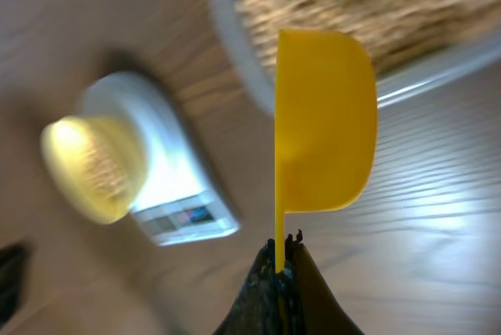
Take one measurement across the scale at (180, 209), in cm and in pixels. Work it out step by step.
Real size ≈ 22.0 cm
Edges: (103, 77), (196, 239)
Apparent size = √((196 - 103)² + (239 - 77)²) = 187 px
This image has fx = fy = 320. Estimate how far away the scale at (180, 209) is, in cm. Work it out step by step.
Depth = focal length · real size / apparent size = 320 · 22.0 / 187 = 37.6 cm
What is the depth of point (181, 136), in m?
0.34
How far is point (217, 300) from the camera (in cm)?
48.1
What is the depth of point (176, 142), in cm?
34.3
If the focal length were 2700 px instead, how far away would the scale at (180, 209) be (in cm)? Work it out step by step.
Depth = focal length · real size / apparent size = 2700 · 22.0 / 187 = 317.6 cm
